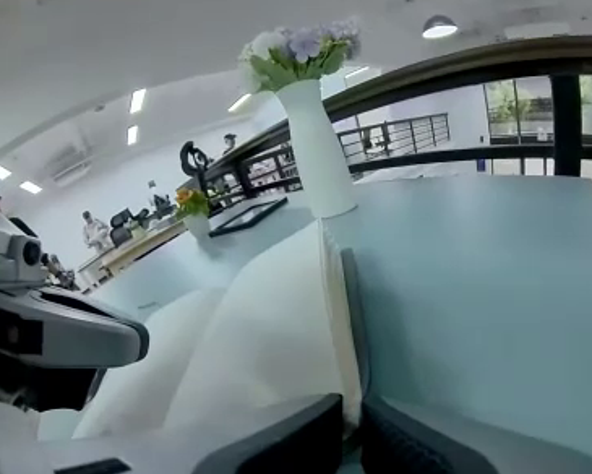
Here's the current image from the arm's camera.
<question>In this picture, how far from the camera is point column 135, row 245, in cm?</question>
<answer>171.1 cm</answer>
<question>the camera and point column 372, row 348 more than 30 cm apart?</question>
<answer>no</answer>
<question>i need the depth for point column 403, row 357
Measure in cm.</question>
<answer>12.6 cm</answer>
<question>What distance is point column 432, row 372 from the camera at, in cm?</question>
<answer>10.7 cm</answer>
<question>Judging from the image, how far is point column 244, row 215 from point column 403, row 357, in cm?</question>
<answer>67.3 cm</answer>
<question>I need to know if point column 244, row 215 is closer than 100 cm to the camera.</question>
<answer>yes</answer>
